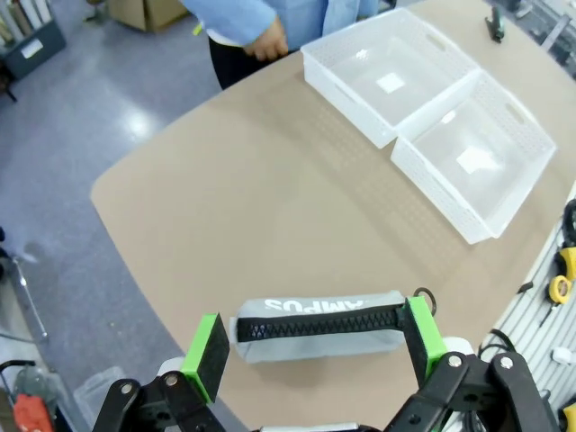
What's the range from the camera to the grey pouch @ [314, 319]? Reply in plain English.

Looks like 333 millimeters.

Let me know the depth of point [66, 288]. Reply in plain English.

It's 1274 millimeters away.

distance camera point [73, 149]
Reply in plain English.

Somewhere near 1530 millimeters.

